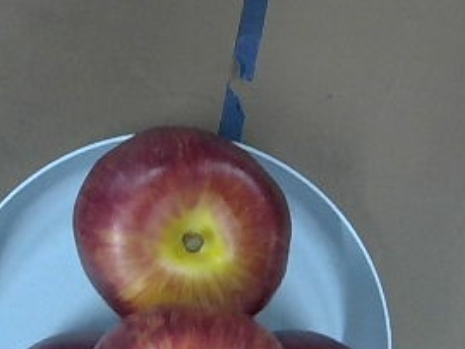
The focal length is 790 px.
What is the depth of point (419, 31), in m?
0.337
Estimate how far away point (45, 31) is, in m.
0.328
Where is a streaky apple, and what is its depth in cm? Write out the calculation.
Pixel: (182, 222)
Edges: (74, 220), (289, 220)
Apparent span = 289 - 74 = 215 px
True span ≈ 7.4 cm
Distance = focal length * true span / apparent span = 790 * 7.4 / 215 = 27.2 cm
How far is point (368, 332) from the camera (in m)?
0.330
